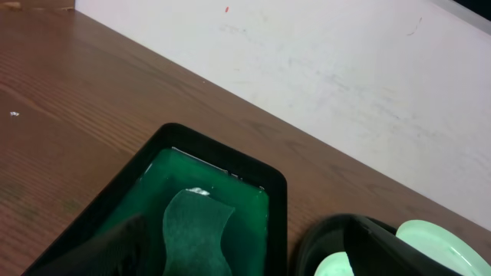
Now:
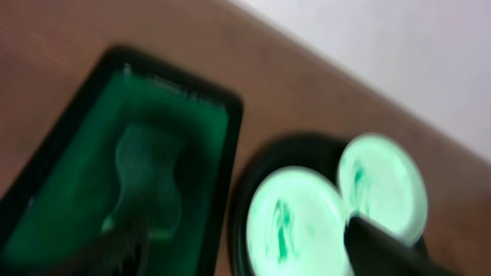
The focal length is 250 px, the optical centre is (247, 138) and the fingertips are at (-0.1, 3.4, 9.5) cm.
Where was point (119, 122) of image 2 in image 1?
[165, 193]
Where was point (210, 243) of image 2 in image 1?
out of view
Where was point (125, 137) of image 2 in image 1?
[174, 200]
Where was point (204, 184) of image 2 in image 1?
[253, 262]
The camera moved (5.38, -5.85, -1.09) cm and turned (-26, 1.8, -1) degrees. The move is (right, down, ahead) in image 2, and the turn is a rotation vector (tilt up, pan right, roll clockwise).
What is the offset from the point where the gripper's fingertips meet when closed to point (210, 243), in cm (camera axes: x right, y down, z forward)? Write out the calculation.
Same point in image 1: out of view, so can't triangulate
Depth ≈ 28.0 cm
Right of the camera = (x - centre x) · depth / focal length = (210 - 247) · 28.0 / 250 = -4.1 cm
Down from the camera = (y - centre y) · depth / focal length = (243 - 138) · 28.0 / 250 = 11.8 cm
Offset = (right, down, depth) - fingertips = (-4.1, 11.8, 28.0) - (-0.1, 3.4, 9.5) = (-4.0, 8.4, 18.5) cm
If I closed now, would that point be between the fingertips? no
